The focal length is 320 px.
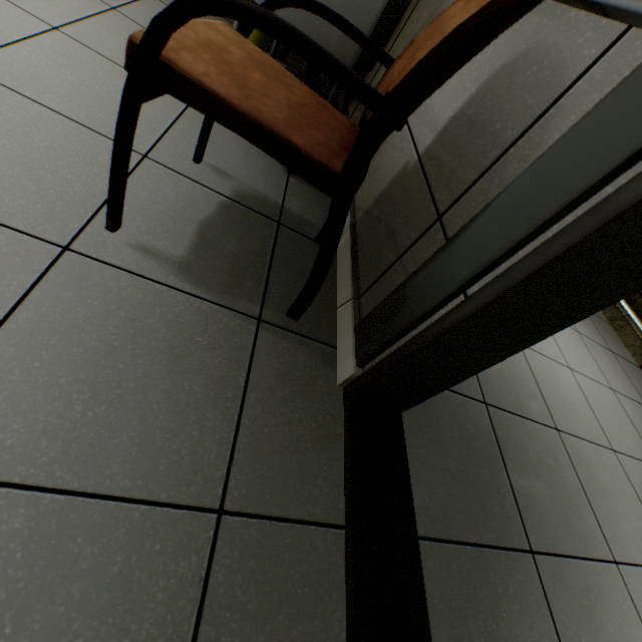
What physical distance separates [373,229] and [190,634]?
3.79 feet

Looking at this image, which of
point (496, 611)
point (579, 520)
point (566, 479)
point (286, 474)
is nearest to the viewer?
point (286, 474)

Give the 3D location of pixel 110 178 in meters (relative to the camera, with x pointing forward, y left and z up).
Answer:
(0.75, 0.49, 0.33)

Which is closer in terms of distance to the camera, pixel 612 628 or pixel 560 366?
pixel 612 628

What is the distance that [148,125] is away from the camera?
1196mm

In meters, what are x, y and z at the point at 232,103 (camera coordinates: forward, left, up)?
(0.65, 0.18, 0.44)

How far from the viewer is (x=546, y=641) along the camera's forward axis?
86cm

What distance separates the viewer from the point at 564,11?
71cm

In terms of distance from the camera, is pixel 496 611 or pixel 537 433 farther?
pixel 537 433

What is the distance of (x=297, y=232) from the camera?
1.31 meters

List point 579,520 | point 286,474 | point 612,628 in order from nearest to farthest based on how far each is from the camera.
point 286,474, point 612,628, point 579,520

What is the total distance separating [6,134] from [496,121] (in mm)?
1276

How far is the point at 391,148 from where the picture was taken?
1.30 m

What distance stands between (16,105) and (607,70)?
145 centimetres

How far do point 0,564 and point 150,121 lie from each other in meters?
1.35

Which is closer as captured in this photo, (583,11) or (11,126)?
(583,11)

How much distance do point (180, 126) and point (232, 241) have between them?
615mm

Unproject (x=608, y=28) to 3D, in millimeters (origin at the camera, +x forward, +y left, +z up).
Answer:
(590, -529, 538)

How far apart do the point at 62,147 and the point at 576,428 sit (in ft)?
7.85

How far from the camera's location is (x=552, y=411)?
1587 mm

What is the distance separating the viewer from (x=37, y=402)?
23.2 inches

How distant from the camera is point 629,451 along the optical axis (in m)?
1.79

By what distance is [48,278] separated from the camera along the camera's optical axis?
719 mm
